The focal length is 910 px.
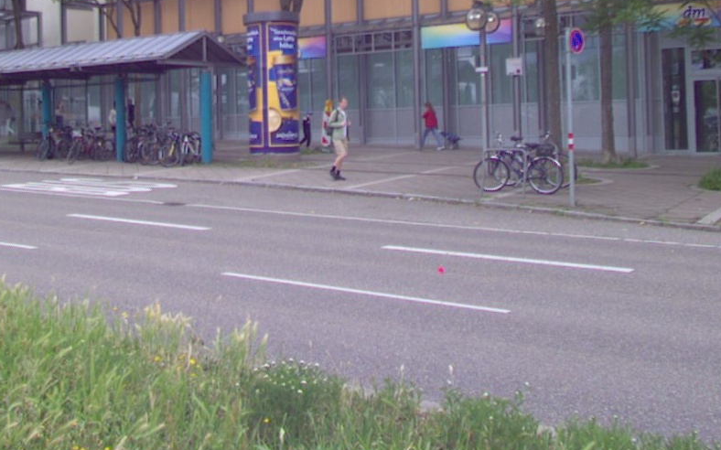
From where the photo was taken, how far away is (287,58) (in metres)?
24.9

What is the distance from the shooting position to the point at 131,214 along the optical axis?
15.6 m

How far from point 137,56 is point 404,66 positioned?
36.9 feet

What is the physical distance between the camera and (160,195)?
1965cm

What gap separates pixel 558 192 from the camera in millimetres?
17797

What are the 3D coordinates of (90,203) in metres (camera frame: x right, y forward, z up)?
(-5.36, 17.83, 0.40)

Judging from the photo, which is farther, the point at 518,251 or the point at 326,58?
the point at 326,58

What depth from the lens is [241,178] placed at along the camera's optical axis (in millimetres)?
22187

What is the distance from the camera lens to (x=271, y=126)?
24842mm

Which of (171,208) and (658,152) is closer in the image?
(171,208)

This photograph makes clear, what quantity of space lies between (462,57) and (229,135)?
10520 millimetres

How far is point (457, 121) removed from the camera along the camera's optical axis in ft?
104

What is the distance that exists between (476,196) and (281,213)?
4066mm

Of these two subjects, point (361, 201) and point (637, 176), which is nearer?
point (361, 201)

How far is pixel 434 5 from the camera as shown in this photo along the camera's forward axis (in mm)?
31697

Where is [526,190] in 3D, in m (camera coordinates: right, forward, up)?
(3.03, 17.22, 0.65)

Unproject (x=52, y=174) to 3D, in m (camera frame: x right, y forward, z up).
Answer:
(-8.44, 24.46, 1.30)

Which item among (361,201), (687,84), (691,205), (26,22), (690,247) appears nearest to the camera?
(690,247)

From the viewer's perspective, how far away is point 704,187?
62.0 ft

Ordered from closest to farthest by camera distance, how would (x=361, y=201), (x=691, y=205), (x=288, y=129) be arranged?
(x=691, y=205), (x=361, y=201), (x=288, y=129)

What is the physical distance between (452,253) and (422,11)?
22.1 m

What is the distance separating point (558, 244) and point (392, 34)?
1883 centimetres

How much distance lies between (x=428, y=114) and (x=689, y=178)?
12.4 meters
